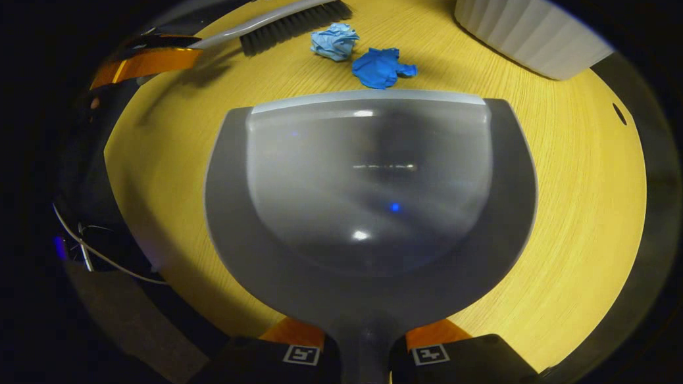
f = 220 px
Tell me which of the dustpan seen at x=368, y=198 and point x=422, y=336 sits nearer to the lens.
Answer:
point x=422, y=336
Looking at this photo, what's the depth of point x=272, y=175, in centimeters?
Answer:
approximately 17.1cm
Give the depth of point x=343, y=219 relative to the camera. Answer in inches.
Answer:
approximately 6.4in
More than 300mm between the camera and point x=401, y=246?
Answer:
no
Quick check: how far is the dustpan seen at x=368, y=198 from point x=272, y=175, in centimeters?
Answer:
approximately 8.2cm
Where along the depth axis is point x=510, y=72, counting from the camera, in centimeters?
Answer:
approximately 15.1cm
